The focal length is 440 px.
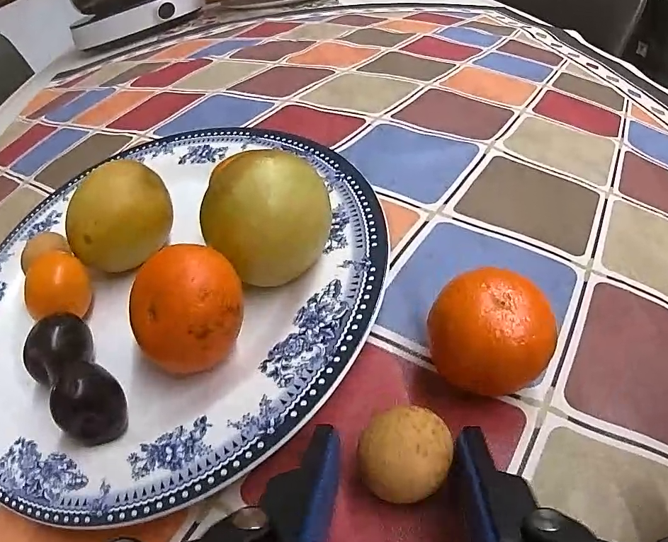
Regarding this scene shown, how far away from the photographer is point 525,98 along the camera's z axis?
11.96 inches

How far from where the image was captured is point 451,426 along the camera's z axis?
0.125 meters

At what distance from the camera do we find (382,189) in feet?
0.705

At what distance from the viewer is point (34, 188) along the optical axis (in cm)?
27.2

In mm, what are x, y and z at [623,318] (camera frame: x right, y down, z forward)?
(117, 17, 148)

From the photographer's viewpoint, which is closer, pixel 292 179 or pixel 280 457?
pixel 280 457

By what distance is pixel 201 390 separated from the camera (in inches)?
5.35

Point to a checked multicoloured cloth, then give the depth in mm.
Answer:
(651, 245), 179 mm

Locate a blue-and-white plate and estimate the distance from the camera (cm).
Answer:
(288, 422), 11.7 cm

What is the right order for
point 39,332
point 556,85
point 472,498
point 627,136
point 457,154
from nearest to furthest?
point 472,498 → point 39,332 → point 457,154 → point 627,136 → point 556,85

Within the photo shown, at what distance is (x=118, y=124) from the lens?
1.063ft

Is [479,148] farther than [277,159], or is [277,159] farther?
[479,148]

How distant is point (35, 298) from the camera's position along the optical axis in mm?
147

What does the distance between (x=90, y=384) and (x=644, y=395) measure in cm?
19.0

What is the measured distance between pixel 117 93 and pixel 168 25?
0.316 meters

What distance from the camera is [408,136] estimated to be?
25.5 centimetres

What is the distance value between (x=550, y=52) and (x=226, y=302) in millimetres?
483

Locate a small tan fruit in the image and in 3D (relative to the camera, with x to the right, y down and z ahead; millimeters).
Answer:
(406, 453), at (18, 46, 102)

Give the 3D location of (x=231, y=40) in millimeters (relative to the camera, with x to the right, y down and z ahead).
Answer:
(-133, -285, 475)

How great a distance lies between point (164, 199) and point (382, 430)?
0.136 meters
